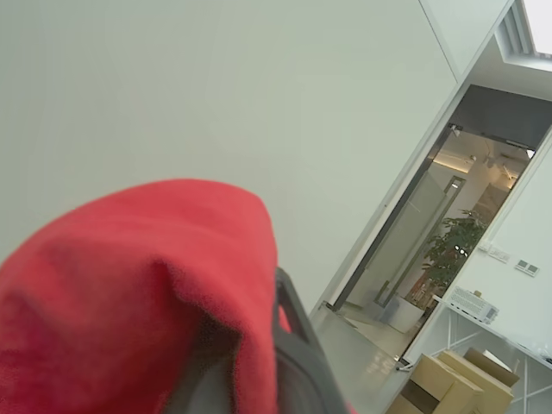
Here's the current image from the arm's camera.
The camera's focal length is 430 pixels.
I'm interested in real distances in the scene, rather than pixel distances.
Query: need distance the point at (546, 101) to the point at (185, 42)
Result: approx 424.6 cm
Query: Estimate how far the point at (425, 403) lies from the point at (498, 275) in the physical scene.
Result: Around 181.3 cm, point to point.
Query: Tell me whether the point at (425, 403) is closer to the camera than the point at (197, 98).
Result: nope
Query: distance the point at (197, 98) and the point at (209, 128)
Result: About 5.6 cm.
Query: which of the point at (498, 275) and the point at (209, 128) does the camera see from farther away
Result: The point at (498, 275) is more distant.
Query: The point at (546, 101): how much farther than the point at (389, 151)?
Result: Estimated 287.7 cm.
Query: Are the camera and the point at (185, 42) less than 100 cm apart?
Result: yep
